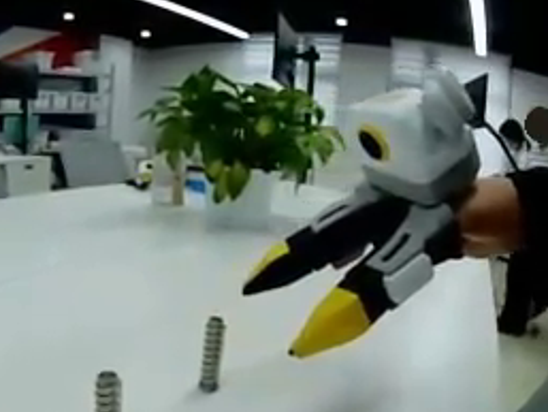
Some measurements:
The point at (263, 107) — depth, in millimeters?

860 mm

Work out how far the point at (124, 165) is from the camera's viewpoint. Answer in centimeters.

196.7 cm

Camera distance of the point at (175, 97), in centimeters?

94.0 cm

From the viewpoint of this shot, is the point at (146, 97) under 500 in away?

Yes

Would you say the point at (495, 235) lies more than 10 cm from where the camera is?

Yes

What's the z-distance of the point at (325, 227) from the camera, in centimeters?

33.1 cm

